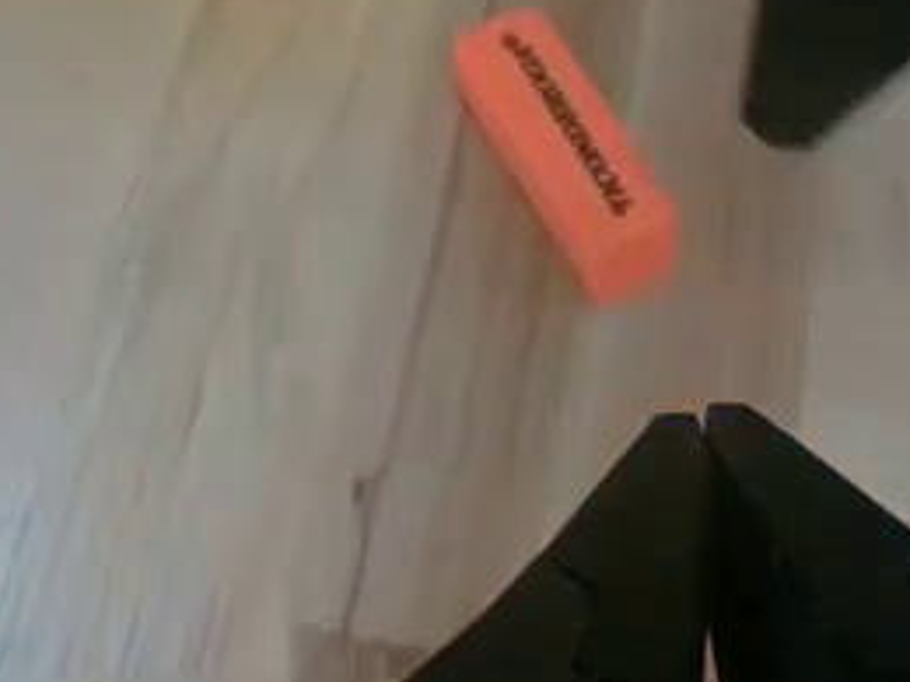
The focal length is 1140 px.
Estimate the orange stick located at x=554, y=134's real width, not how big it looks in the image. about 23 millimetres
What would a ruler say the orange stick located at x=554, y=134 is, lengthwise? about 61 millimetres
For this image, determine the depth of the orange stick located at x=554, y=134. about 220 millimetres
